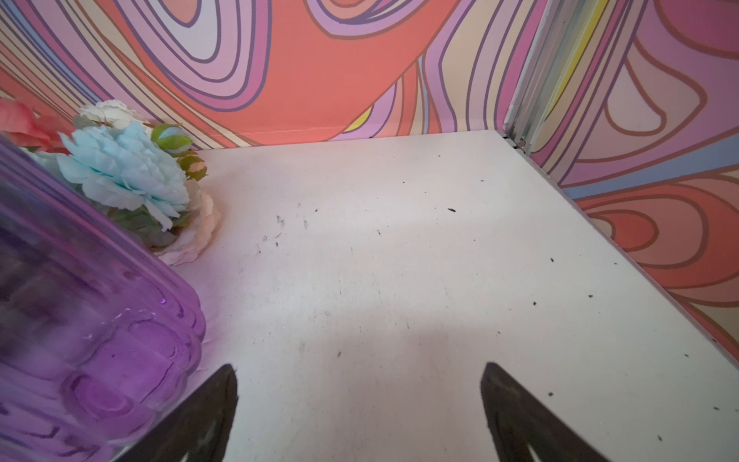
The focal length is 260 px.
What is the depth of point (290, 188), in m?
0.302
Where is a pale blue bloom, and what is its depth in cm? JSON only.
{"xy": [129, 175], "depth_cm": 16.7}
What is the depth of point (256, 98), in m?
0.370
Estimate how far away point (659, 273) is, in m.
0.255
